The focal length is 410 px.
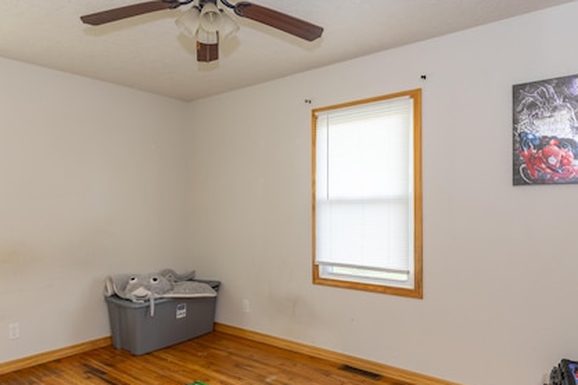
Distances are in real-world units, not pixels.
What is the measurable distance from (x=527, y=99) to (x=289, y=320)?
2.60 metres

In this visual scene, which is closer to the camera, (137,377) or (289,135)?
(137,377)

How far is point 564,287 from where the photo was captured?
2370mm

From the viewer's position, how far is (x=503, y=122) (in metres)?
2.61

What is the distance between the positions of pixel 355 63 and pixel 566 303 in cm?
227

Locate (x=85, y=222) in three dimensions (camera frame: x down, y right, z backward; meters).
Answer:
(0.28, -1.86, -3.89)

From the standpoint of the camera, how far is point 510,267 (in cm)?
256

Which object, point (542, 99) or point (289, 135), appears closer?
point (542, 99)

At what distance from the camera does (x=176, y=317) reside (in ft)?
12.8

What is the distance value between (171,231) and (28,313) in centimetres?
148

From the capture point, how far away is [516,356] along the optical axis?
2.53 meters

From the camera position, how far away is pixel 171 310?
3.86 metres

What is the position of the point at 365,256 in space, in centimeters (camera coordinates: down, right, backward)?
(52, 62, -329)

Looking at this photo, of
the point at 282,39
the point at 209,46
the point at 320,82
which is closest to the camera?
the point at 209,46

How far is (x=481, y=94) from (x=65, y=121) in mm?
3437

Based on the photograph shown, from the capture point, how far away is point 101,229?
158 inches

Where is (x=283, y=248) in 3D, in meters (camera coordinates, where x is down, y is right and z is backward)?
(0.52, -0.04, -3.83)

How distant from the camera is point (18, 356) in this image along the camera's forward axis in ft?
11.2

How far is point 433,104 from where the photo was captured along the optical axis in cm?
292

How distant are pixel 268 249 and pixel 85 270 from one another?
5.51ft

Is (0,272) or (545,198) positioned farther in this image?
(0,272)

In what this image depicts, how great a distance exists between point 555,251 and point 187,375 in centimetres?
272

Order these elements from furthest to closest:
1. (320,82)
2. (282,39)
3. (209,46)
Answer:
1. (320,82)
2. (282,39)
3. (209,46)
